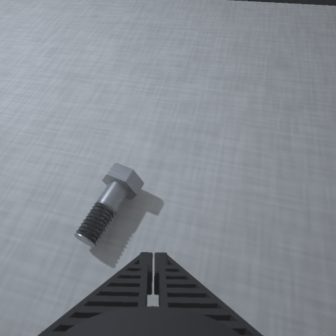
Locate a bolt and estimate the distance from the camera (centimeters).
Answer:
[109,202], 20.8 centimeters

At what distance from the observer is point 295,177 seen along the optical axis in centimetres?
24.8

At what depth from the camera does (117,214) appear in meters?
0.228

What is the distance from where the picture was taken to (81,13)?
44.7cm

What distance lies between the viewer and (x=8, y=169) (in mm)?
258

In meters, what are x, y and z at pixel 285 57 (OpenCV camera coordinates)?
(0.155, -0.147, 0.356)

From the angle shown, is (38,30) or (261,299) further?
(38,30)

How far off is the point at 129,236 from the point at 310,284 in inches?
5.48

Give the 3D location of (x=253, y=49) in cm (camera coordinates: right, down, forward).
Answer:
(11.7, -16.4, 36.9)

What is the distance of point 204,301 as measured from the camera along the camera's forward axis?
0.356 ft

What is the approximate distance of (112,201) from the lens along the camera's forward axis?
209mm

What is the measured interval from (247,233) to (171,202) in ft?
0.221

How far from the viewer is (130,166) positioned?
0.258 meters

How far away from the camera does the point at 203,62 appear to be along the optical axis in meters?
0.354

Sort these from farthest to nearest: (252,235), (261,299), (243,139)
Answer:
(243,139) > (252,235) > (261,299)

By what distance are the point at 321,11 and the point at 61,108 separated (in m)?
0.421

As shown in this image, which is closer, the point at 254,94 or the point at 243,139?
the point at 243,139

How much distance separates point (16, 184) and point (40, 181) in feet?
0.077
